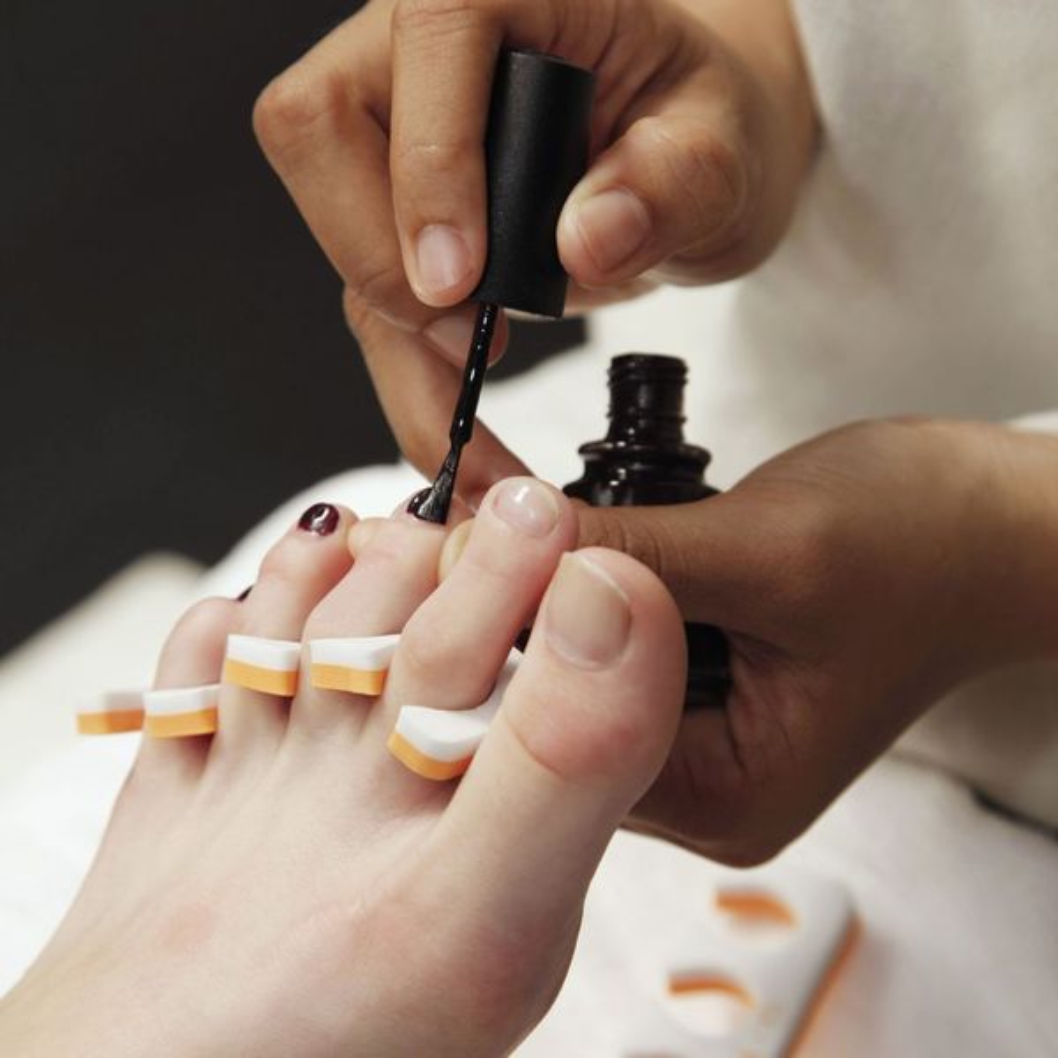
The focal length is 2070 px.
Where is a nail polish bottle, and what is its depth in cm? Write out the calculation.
Position in the image: (655, 480)
Edge pixels: (626, 353), (707, 702)
Apparent size = sqrt((707 - 626)**2 + (702 - 353)**2) = 358 px
Real size ~ 5.5 cm
Depth = focal length * real size / apparent size = 2070 * 5.5 / 358 = 31.8 cm
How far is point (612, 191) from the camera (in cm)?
29.8
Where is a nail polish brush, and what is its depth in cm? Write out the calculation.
Position in the image: (517, 223)
Edge pixels: (443, 522), (556, 57)
Apparent size = sqrt((556 - 443)**2 + (522 - 57)**2) = 479 px
Real size ~ 6.9 cm
Depth = focal length * real size / apparent size = 2070 * 6.9 / 479 = 29.8 cm
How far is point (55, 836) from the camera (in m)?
0.392
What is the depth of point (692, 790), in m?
0.341
